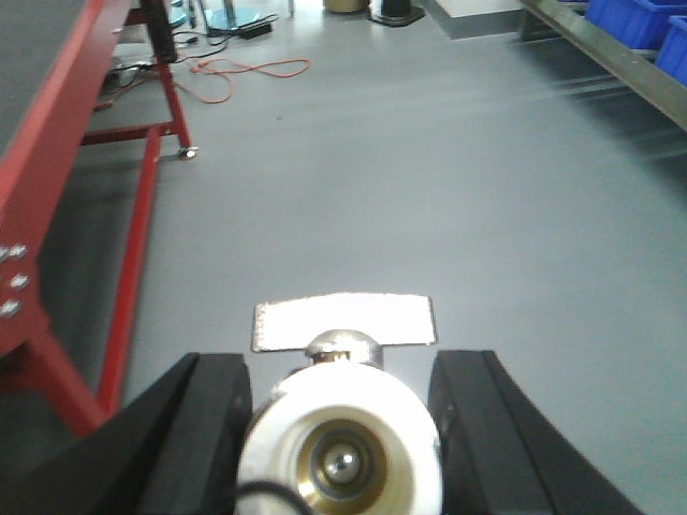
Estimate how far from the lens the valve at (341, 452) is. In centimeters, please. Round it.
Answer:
11
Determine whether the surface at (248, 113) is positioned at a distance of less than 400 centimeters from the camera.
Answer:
Yes
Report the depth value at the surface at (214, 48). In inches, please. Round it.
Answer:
108
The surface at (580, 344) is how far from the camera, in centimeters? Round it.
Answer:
136
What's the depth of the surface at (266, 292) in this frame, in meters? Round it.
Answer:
1.54
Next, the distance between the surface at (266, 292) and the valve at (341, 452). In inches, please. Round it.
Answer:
57
